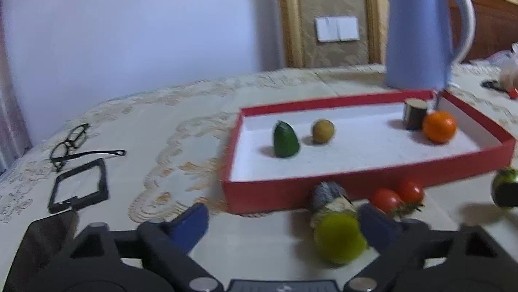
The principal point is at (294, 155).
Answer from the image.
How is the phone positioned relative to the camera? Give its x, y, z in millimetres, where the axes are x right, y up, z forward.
-223, -93, 187
